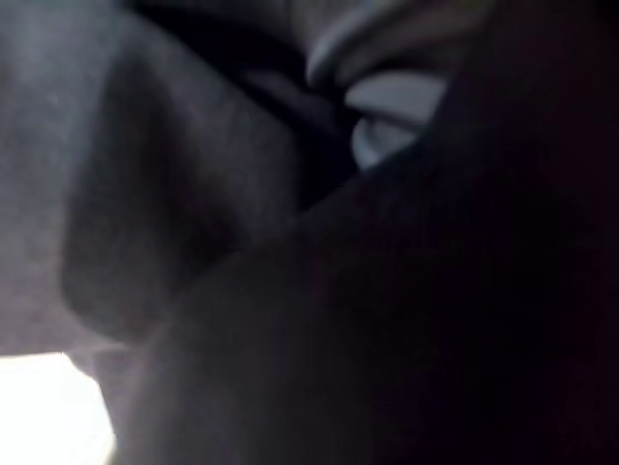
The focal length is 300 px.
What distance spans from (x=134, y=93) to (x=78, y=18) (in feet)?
0.069

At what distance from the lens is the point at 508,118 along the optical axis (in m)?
0.042

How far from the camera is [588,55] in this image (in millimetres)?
43

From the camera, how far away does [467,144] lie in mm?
42

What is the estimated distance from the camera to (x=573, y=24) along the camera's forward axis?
0.144ft

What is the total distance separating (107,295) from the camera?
0.061 meters

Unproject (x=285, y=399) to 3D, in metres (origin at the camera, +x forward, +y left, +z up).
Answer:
(0.034, 0.003, -0.017)

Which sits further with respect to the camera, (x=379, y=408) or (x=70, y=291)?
(x=70, y=291)

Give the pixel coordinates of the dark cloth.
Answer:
[194, 212]

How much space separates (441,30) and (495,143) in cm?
3.8

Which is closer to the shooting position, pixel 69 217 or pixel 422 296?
pixel 422 296

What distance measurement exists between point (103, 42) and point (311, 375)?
0.276ft

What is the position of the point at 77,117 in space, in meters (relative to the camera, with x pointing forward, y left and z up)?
(0.064, 0.051, 0.028)

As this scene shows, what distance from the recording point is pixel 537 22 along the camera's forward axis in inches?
1.79

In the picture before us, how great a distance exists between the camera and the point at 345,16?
6.6 cm

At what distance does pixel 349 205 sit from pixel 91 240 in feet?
0.174

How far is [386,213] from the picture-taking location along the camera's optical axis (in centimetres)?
4.1
